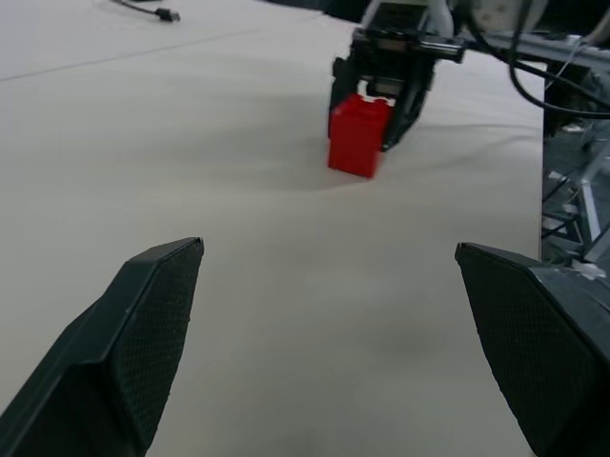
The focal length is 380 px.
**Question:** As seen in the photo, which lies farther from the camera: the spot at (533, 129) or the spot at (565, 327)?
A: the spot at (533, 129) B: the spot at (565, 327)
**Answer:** A

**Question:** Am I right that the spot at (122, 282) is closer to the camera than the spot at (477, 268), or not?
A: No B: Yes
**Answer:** B

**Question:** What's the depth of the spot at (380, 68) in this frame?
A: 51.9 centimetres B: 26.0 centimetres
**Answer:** B

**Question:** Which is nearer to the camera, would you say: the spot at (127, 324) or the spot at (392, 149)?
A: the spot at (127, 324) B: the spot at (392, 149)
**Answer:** A

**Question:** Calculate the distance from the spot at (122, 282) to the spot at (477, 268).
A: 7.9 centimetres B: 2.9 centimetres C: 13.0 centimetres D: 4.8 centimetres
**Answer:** A

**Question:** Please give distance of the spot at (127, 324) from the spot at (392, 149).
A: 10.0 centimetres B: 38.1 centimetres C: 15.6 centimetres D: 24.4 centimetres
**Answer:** D

